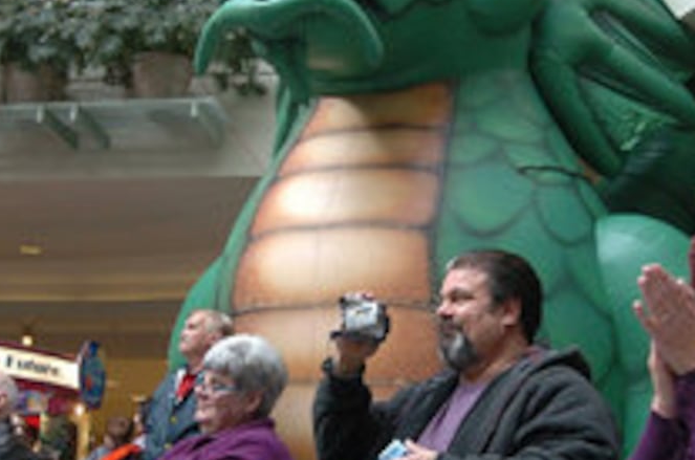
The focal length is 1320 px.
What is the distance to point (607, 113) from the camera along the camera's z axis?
500 cm

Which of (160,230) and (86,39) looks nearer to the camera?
(86,39)

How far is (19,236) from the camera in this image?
11216 millimetres

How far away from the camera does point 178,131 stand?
906 cm

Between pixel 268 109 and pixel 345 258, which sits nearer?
pixel 345 258

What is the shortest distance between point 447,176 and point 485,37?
57 cm

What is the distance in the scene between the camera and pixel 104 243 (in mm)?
11371

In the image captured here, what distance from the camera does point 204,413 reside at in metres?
2.98

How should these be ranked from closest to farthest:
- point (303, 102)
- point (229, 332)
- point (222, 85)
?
point (229, 332), point (303, 102), point (222, 85)

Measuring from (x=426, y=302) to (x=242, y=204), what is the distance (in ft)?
19.2

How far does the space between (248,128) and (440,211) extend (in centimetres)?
465

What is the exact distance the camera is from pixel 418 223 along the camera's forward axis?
14.3 feet

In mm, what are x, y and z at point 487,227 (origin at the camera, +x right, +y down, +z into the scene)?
(465, -6, 4369)

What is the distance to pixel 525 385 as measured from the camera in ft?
7.25

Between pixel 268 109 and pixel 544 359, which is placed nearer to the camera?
pixel 544 359

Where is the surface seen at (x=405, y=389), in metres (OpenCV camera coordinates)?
(0.12, 0.33, 2.73)

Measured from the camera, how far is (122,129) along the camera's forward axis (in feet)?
29.9

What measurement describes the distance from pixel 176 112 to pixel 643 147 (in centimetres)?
434

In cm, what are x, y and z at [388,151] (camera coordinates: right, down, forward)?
(14, -27, 459)

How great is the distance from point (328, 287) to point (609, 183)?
55.8 inches

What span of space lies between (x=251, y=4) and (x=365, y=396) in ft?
6.56

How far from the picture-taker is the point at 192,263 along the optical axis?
11.5 meters

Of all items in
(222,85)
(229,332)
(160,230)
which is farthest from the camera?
(160,230)
